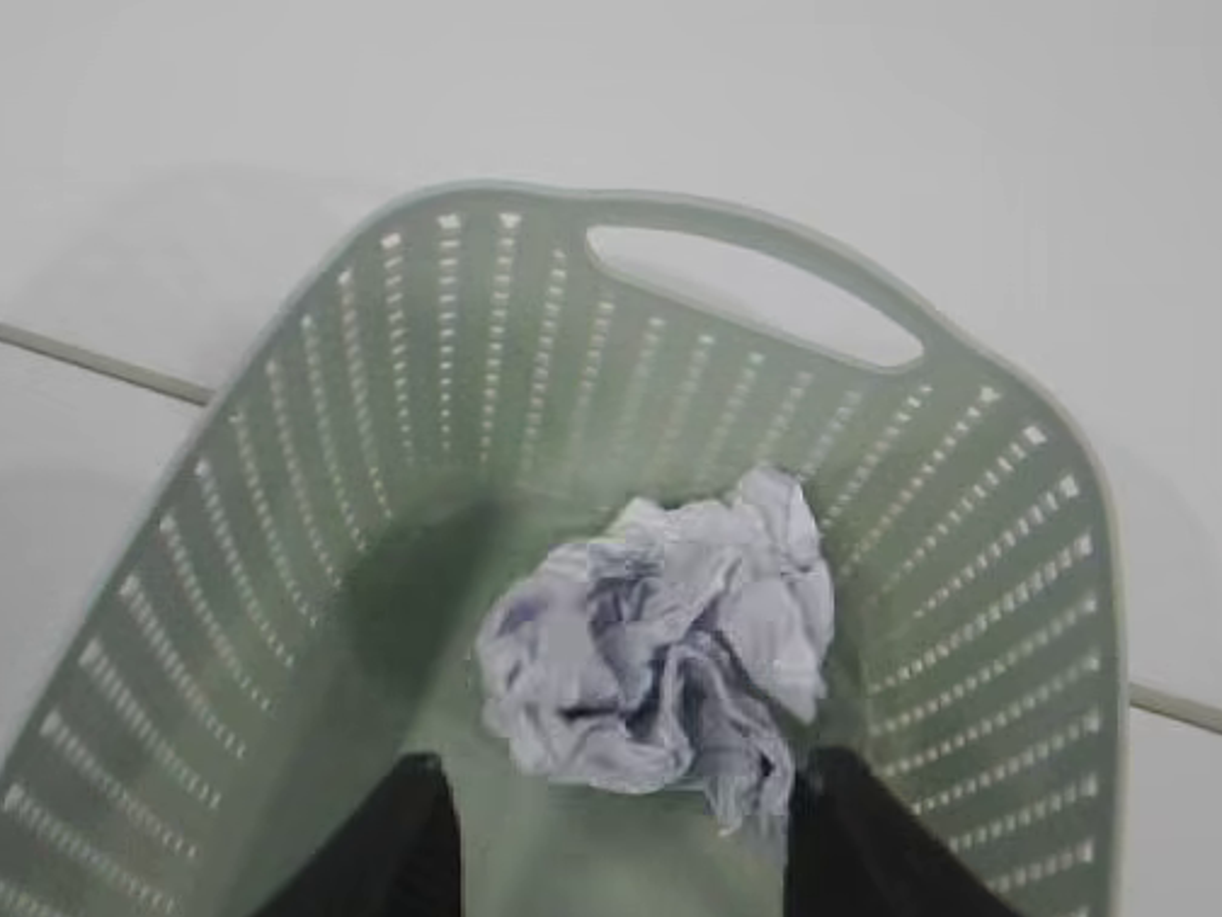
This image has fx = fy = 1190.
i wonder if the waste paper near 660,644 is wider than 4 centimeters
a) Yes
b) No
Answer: a)
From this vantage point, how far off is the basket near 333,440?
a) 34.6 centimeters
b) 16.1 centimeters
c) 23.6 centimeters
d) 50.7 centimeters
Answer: c)
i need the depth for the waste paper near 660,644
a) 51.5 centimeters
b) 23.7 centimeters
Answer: b)
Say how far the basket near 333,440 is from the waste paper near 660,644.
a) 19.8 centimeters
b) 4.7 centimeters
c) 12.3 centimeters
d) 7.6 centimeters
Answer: d)
